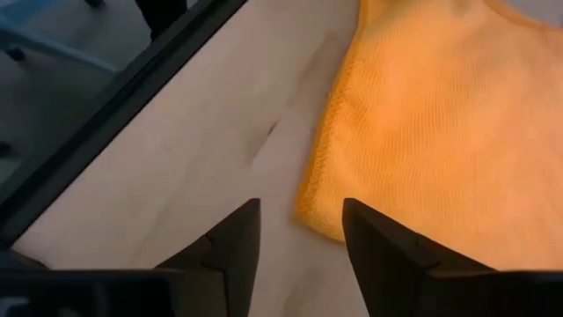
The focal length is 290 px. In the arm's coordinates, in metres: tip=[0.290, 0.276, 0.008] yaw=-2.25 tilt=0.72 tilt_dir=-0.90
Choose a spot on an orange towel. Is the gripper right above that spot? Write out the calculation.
Orange towel: pixel (438, 146)
Going straight down, the gripper lands at: (295, 216)
Offset right in the picture ≈ 0.081 m
Offset up in the picture ≈ 0.041 m
Picture right, in the arm's axes = (cos(yaw), sin(yaw)) = (cos(-2.25), sin(-2.25)) = (-0.628, -0.778)
Picture up, in the arm's axes = (-sin(yaw), cos(yaw)) = (0.778, -0.628)
Move = offset right · picture right + offset up · picture up = 0.081 · (-0.628, -0.778) + 0.041 · (0.778, -0.628) = (-0.019, -0.089) m
New position = tip + move = (0.290, 0.276) + (-0.019, -0.089) = (0.271, 0.187) m
Distance to move = √((-0.019)² + (-0.089)²) = 0.091 m
Lined up (within 0.02 m)? 0.091 ≥ 0.02, so no
